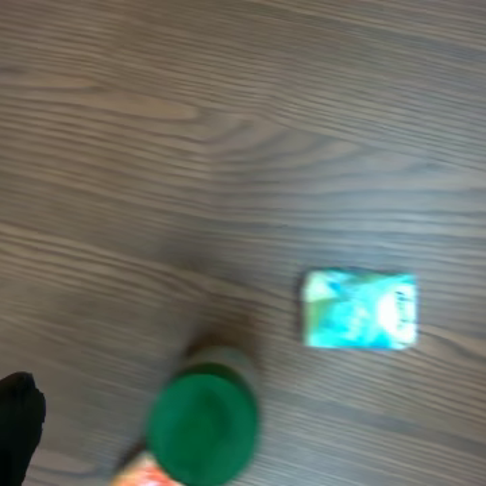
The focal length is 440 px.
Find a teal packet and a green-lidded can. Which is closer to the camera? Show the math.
Teal packet: at (357, 303), depth ≈ 29.6 cm
Green-lidded can: at (204, 420), depth ≈ 24.1 cm
Comparison: 24.1 < 29.6
Closer to the camera: green-lidded can
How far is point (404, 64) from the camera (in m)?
0.327
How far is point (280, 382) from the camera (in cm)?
32.5
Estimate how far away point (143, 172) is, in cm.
33.4
